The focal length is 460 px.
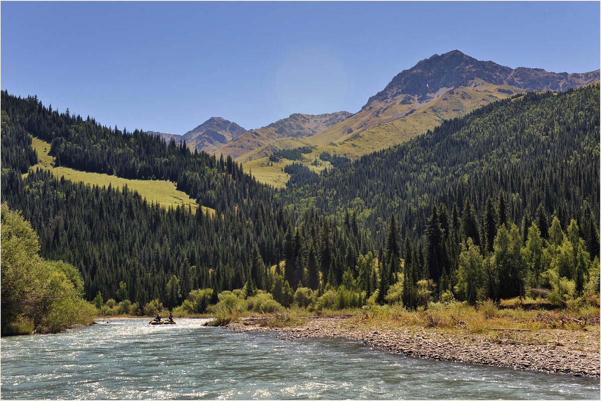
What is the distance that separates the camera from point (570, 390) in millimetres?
27938

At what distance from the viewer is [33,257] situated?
6294cm

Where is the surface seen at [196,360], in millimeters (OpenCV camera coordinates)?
(-9576, 14699, 42594)

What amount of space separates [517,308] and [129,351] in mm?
53488

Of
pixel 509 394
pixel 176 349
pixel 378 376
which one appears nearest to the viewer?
pixel 509 394

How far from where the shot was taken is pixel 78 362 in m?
40.6

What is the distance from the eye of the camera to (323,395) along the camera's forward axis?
28.2 meters

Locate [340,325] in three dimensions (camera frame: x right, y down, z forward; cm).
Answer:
(635, 1959, 7275)

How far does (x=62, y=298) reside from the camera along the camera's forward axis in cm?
6788

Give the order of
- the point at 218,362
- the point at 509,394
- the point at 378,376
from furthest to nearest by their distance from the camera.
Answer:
the point at 218,362 > the point at 378,376 > the point at 509,394

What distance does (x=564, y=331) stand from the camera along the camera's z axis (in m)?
46.3

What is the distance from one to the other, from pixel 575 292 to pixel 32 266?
73.4 m

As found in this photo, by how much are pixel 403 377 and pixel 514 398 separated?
8.14 meters

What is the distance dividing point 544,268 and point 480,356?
4792cm

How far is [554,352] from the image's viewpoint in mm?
37344

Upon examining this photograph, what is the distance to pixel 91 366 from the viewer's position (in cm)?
3878

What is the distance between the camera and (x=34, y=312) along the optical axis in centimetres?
6288

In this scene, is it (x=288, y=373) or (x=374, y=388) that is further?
(x=288, y=373)

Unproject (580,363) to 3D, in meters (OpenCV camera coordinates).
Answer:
(20.59, 11.97, 34.03)

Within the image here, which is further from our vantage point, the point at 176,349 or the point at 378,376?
the point at 176,349

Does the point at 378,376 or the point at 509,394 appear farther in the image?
the point at 378,376

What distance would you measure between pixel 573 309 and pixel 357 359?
35.8 m

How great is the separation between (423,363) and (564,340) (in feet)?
43.4
